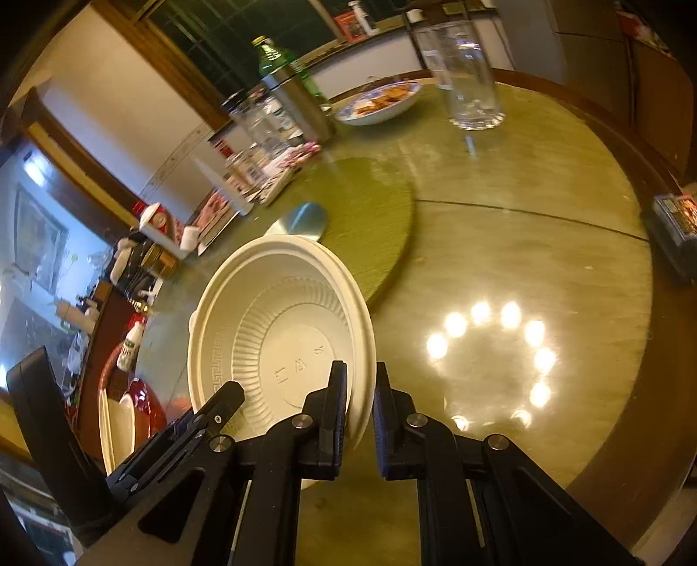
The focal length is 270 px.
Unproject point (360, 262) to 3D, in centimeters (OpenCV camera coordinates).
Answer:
(0.5, -3.7, 26.8)

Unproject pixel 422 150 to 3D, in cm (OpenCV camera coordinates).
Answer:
(9.9, -22.0, 34.2)

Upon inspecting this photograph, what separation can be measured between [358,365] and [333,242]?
0.216 metres

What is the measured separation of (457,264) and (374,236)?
3.59 inches

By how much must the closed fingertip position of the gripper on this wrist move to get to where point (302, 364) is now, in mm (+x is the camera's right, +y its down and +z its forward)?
(-35, 5, 38)

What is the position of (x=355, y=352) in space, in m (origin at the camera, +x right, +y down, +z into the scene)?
(0.000, 0.022, 0.110)

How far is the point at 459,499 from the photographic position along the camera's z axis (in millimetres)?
49

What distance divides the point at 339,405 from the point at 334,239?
23.8 cm

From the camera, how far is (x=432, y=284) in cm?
24.0

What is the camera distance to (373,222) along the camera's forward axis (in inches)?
11.31

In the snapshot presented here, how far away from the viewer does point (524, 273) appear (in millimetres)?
200

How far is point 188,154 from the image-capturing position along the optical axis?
135.9cm

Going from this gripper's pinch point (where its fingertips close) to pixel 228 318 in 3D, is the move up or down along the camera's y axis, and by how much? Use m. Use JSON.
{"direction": "up", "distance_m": 0.023}

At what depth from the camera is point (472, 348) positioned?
0.640 feet

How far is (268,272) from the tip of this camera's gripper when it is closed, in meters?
0.087

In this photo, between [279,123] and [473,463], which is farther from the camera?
[279,123]

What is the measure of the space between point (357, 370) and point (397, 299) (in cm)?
15.0

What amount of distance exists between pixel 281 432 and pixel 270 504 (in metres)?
0.029

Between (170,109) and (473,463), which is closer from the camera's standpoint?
(473,463)

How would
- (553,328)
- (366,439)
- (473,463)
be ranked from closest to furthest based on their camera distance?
(473,463)
(553,328)
(366,439)

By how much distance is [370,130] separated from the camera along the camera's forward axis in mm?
433

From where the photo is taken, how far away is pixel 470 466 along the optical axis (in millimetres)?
66

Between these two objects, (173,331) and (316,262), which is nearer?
(316,262)

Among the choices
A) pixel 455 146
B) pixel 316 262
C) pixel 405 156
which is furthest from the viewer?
pixel 405 156

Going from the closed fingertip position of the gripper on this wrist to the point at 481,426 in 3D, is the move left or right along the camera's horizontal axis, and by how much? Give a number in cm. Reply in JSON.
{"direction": "right", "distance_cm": 9.0}

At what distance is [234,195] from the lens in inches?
17.01

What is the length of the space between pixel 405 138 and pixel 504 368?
0.374 meters
